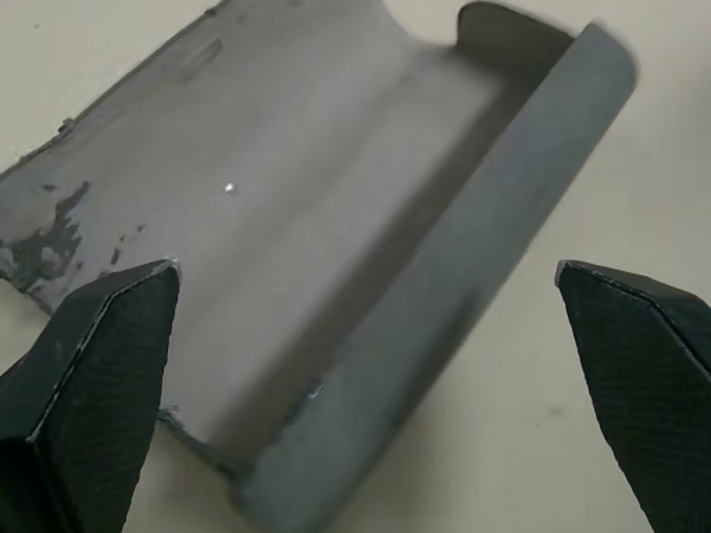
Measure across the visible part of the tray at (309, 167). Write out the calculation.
True span ≈ 10.5 cm
Endpoints: (168, 41), (479, 320)
Apparent span = √((479 − 168)² + (320 − 41)²) = 418 px
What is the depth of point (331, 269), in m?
0.151
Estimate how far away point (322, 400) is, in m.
0.103
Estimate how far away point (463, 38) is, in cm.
17.7
